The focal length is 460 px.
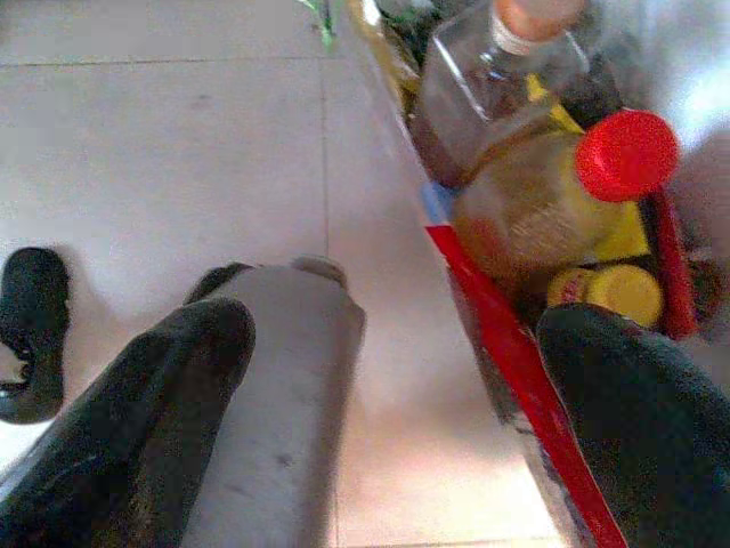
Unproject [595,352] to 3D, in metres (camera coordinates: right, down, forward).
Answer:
(0.040, 0.014, 0.079)

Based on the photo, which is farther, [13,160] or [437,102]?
[13,160]

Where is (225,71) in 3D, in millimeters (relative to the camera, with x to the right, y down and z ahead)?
(-182, -257, 598)

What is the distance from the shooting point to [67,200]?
58.3cm

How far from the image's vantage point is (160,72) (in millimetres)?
593

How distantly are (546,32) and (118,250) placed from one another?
0.556 m

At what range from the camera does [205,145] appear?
59.2cm

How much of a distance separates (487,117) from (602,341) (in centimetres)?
18.2

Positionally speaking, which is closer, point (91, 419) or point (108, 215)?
point (91, 419)

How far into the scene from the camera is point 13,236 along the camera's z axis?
1.904ft

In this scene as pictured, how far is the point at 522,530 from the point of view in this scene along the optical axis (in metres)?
0.566

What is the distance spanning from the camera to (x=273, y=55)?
0.603 meters

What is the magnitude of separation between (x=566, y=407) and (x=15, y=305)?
644mm

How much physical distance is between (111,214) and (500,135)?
20.48 inches

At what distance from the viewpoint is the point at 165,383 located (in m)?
0.067

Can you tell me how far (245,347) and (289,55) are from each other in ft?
1.939

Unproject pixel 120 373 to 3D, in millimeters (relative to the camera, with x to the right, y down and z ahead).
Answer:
(-36, 16, 68)

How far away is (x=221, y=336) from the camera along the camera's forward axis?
0.087 metres

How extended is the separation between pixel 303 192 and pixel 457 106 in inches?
14.57

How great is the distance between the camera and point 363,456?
0.579m

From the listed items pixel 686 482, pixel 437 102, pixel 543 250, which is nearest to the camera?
pixel 686 482

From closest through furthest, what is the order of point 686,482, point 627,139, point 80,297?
1. point 686,482
2. point 627,139
3. point 80,297

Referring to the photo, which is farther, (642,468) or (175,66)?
(175,66)
